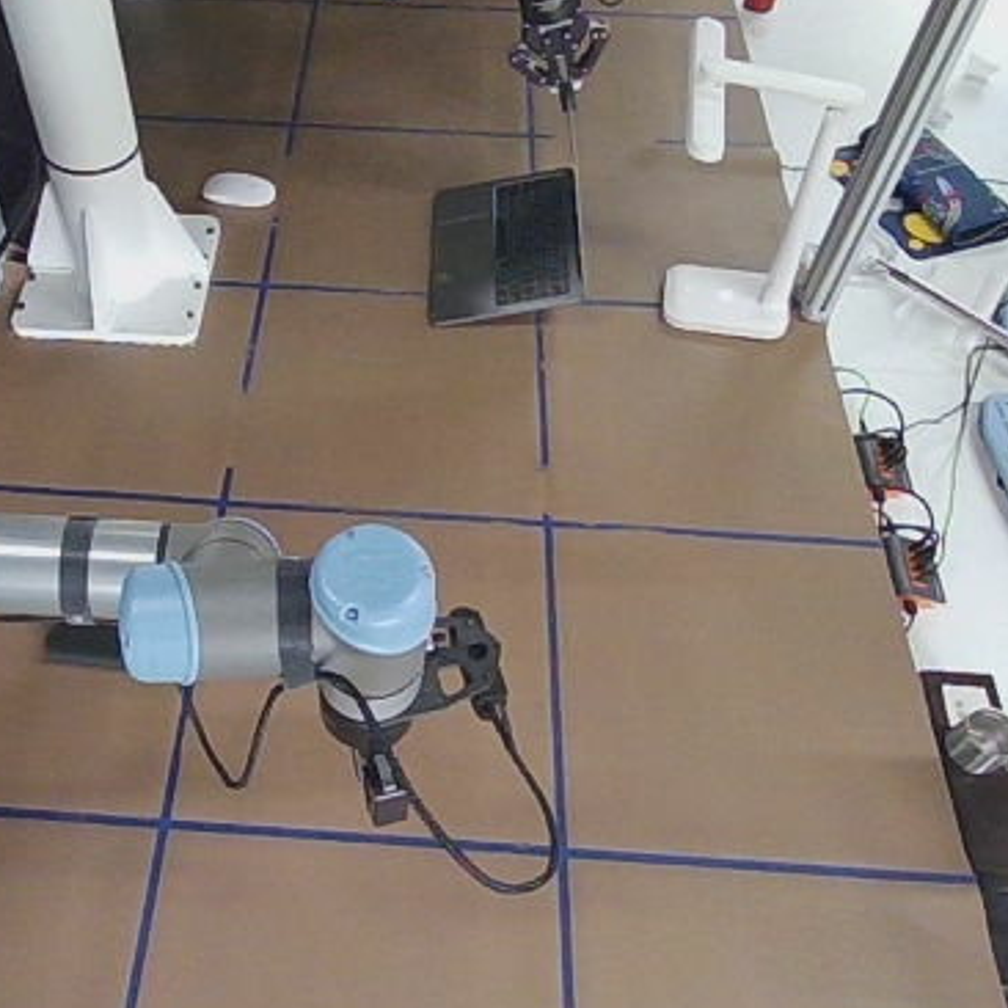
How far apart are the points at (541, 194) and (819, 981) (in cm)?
112.3
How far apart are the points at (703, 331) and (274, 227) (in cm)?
65.6
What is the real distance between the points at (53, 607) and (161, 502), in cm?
52.4
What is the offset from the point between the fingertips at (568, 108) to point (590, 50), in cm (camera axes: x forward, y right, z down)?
-8.6, 0.9, -3.5
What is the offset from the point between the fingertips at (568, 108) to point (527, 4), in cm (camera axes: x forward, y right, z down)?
-13.3, -7.7, -6.8
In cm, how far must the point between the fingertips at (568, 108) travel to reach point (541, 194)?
20.5
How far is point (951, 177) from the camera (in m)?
1.763
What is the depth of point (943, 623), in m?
1.276
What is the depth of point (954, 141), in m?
1.847
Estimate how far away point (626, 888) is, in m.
0.986
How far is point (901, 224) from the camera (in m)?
1.716
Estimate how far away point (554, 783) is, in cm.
104.8
